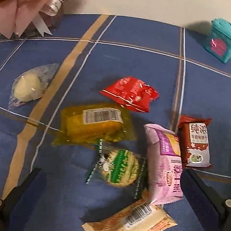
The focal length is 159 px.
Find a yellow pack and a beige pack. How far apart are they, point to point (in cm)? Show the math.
Yellow pack: pixel (93, 124), depth ≈ 19.6 cm
Beige pack: pixel (129, 226), depth ≈ 14.7 cm
Gap in the image plane ≈ 12.0 cm
Depth gap = 19.6 − 14.7 = 4.9 cm
Straight-line distance = √(gap in the image plane² + depth gap²) = √(12.0² + 4.9²) = 13.0 cm
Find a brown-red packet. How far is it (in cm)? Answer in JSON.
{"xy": [194, 144], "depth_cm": 19.6}
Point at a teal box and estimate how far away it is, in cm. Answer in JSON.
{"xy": [223, 39], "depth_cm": 24.9}
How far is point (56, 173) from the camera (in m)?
0.21
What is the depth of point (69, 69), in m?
0.29
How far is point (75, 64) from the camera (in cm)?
29.8
